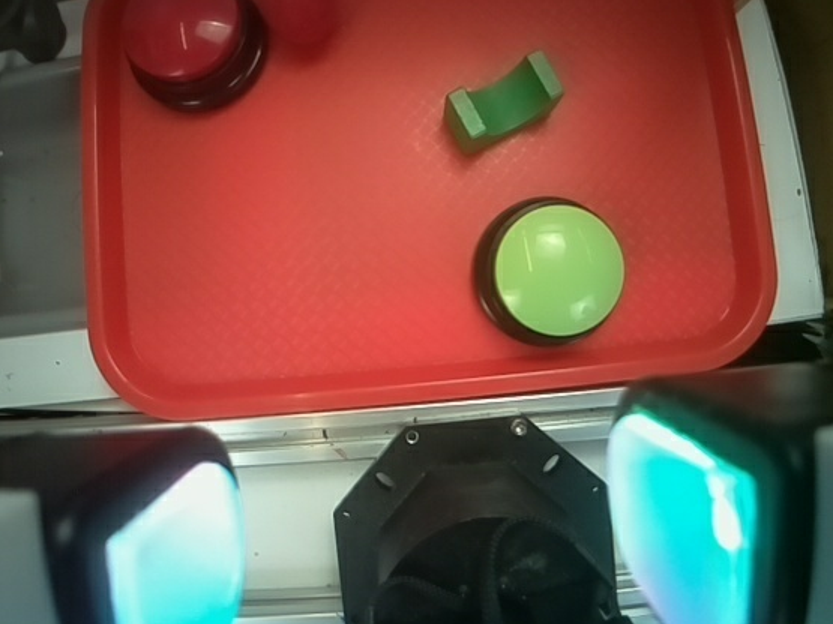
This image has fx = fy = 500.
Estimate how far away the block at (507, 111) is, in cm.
30.8
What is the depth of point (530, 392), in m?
0.289
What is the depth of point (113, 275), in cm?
28.7
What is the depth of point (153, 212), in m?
0.298
